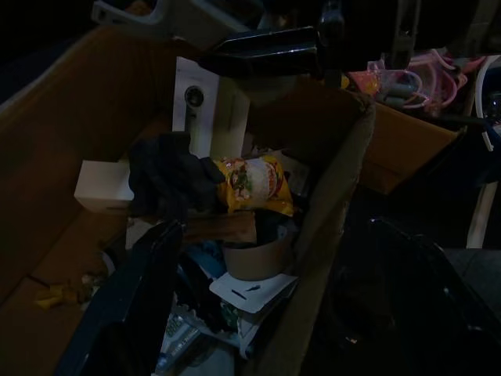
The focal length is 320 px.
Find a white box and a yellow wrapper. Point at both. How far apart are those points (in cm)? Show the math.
White box: at (103, 191), depth: about 35.2 cm
Yellow wrapper: at (256, 183), depth: about 34.8 cm
Offset in the image plane: about 16.7 cm
Depth offset = 35.2 - 34.8 = 0.4 cm
Total distance = sqrt(offset in the image plane^2 + depth offset^2) = sqrt(16.7^2 + 0.4^2) = 16.7 cm
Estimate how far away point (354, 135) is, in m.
0.363
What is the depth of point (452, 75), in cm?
74.3
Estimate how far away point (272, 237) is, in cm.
35.8
